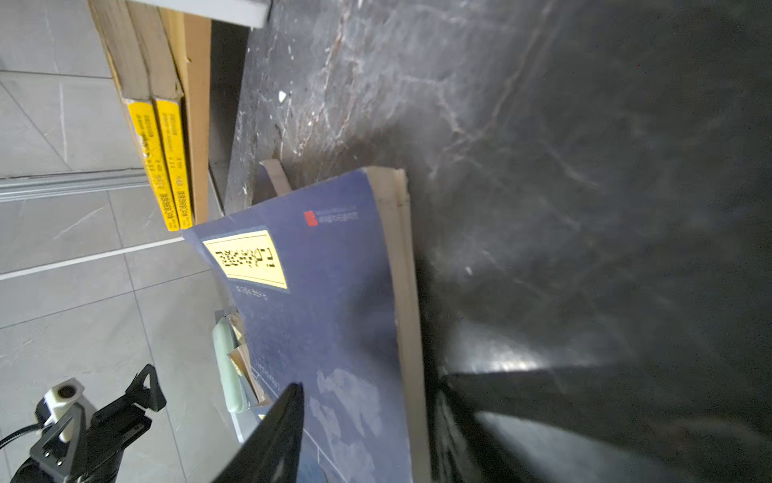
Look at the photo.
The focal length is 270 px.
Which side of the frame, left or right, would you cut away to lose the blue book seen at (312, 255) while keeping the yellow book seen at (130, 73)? Right
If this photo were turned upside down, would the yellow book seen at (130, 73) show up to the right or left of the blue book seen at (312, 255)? Right
